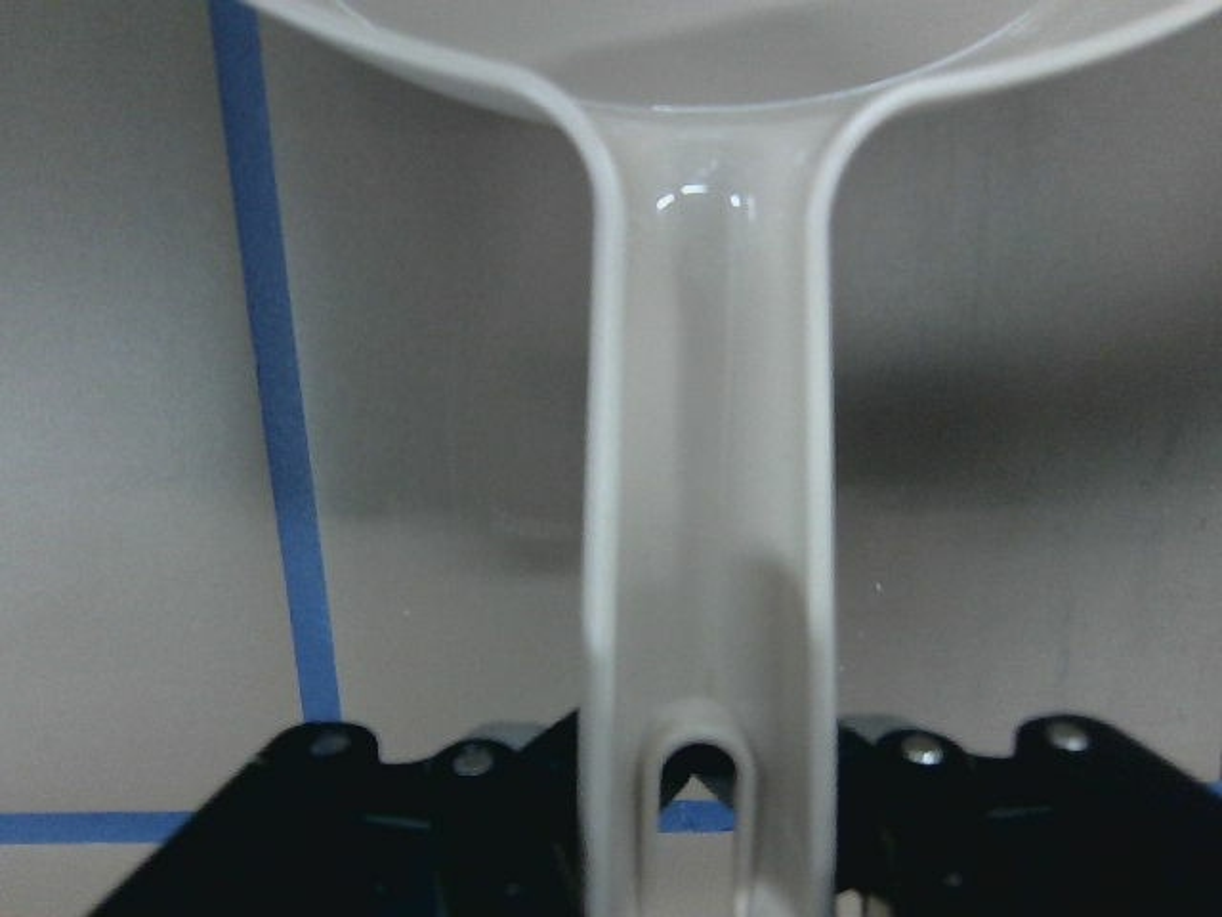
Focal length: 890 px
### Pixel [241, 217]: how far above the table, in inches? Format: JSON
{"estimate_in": 0.0}

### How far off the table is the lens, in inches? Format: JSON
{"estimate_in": 7.9}

